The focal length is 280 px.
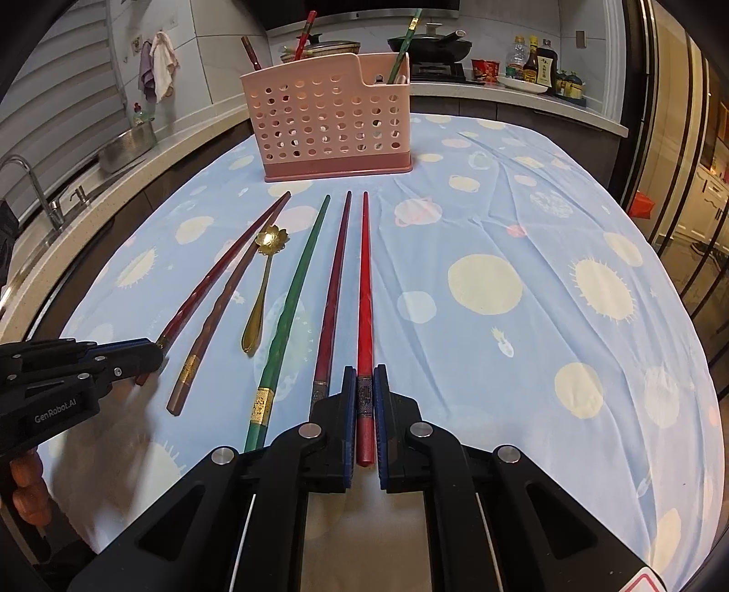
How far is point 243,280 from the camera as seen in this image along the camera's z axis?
20.0cm

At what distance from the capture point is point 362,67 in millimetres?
246

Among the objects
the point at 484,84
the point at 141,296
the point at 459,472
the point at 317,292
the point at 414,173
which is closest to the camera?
the point at 459,472

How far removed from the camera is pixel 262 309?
0.178 m

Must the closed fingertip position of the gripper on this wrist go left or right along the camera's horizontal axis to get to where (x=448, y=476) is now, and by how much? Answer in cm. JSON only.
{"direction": "right", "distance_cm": 2.0}

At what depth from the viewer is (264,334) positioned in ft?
0.538

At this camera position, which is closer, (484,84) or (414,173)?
(414,173)

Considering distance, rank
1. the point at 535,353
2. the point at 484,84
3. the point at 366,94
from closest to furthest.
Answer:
the point at 535,353
the point at 366,94
the point at 484,84

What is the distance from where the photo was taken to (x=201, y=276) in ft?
0.686

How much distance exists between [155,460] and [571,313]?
0.274 meters

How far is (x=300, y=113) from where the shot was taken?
0.818 feet

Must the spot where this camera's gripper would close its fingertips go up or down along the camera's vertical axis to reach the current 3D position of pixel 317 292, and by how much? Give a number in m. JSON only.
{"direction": "up", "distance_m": 0.045}

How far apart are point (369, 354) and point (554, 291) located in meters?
0.135

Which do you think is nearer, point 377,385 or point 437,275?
point 377,385

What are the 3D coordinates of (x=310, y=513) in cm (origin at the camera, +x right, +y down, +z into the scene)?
(-2.5, 9.1, 9.7)

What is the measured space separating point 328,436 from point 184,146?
0.743 metres

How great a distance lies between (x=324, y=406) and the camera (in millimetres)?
95

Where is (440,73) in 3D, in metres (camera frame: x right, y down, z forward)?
(0.279, -0.882, 0.769)

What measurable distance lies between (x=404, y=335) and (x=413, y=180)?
199mm

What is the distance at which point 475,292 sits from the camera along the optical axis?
17.1 cm

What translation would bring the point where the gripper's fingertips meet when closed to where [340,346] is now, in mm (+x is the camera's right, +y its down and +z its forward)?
(-16, -14, 25)

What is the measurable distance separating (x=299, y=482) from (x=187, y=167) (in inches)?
29.93

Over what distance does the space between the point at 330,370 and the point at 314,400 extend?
19mm

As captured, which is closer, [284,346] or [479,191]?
[284,346]

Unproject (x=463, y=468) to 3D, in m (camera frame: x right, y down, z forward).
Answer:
(0.025, 0.042, 0.062)

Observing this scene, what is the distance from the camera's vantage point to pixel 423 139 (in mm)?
382

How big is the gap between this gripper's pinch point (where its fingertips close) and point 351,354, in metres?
0.025
